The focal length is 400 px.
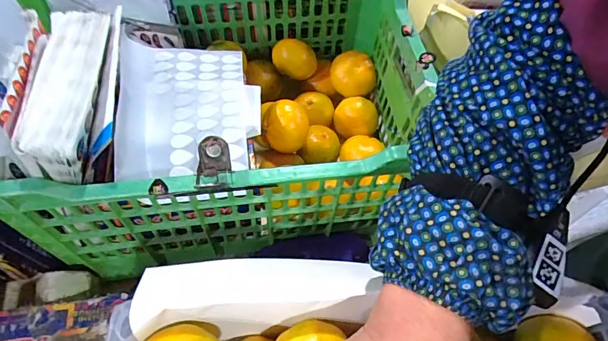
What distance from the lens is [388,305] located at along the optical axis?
254mm

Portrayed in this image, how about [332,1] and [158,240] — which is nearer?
[158,240]

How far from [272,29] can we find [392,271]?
44.9 centimetres

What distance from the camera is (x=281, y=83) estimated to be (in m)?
0.61

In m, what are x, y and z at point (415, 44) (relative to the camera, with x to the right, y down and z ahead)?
(0.134, -0.152, 0.477)

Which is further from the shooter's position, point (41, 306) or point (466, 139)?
point (41, 306)

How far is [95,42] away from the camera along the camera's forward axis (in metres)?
0.38

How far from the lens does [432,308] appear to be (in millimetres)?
238

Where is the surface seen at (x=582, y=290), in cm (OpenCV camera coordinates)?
(23.9, 10.3, 34.0)

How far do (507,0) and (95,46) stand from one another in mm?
359

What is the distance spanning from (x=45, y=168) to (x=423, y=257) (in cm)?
30.6

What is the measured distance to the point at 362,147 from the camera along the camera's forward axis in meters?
0.54

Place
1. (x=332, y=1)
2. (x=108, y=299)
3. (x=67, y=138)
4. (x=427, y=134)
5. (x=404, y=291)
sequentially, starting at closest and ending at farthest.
1. (x=404, y=291)
2. (x=427, y=134)
3. (x=67, y=138)
4. (x=108, y=299)
5. (x=332, y=1)

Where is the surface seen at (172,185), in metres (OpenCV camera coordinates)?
(-0.118, 0.013, 0.354)

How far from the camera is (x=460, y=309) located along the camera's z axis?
23.5 cm

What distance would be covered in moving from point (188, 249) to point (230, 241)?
0.06m

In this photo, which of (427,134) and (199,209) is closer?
(427,134)

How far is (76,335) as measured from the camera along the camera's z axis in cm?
43.7

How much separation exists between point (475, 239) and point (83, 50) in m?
0.38

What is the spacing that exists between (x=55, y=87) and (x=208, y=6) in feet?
0.90

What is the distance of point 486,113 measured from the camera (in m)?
0.26

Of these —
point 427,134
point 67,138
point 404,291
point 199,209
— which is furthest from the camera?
point 199,209

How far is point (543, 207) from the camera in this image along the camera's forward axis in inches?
10.22
